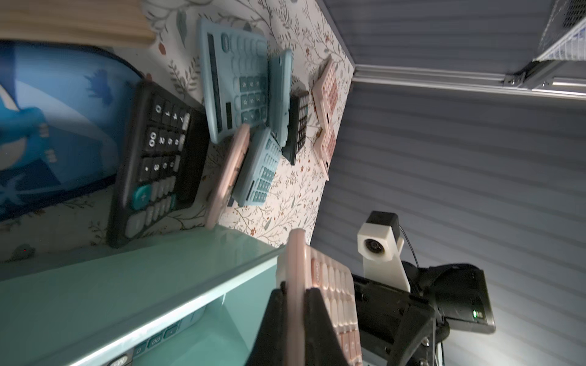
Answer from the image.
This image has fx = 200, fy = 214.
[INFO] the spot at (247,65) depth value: 0.281 metres
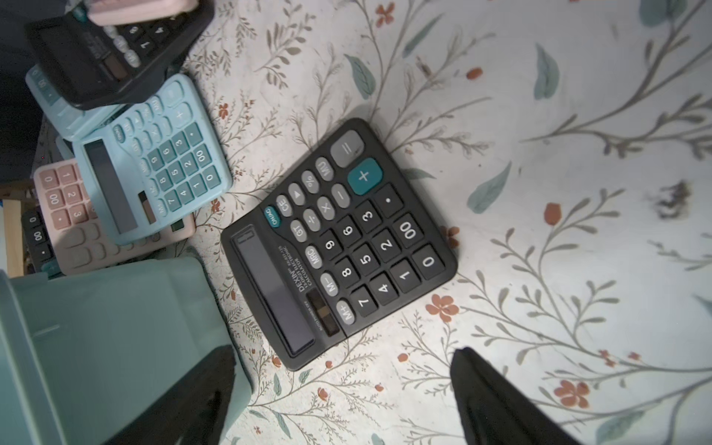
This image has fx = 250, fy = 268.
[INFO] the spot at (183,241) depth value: 0.312 metres
